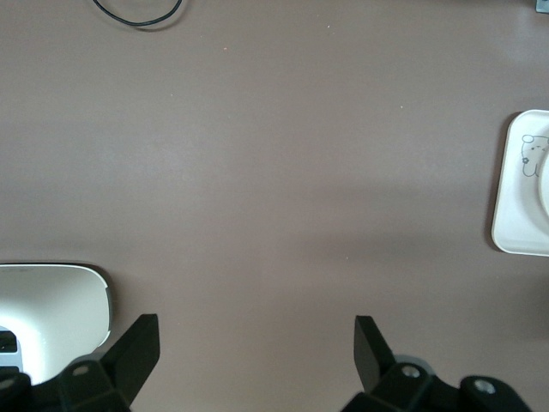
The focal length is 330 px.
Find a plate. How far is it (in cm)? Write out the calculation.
Position in the image: (521, 215)
Edges: (520, 114), (520, 253)
Apparent size = 253 - 114 = 139 px
Physical size ≈ 21.5 cm
Depth = focal length × physical size / apparent size = 330 × 21.5 / 139 = 51.0 cm
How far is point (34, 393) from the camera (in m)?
0.100
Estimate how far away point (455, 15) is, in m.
0.487
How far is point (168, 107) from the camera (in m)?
0.492
